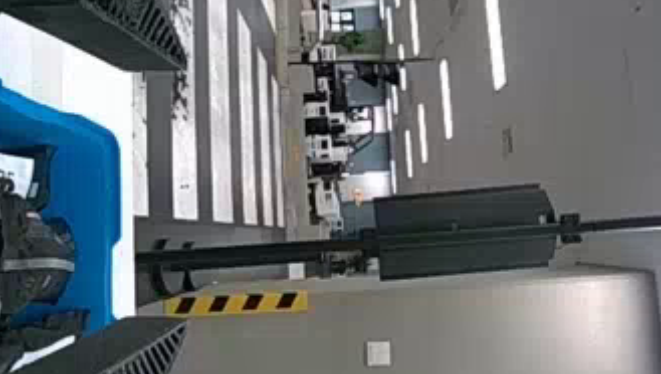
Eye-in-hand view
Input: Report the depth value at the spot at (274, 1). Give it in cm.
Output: 694.2cm.
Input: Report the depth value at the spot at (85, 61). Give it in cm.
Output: 56.9cm.
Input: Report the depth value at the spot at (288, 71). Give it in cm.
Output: 721.5cm.
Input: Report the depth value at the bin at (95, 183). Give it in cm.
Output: 47.2cm.
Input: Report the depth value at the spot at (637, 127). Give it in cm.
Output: 240.9cm.
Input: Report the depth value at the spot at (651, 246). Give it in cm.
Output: 230.8cm.
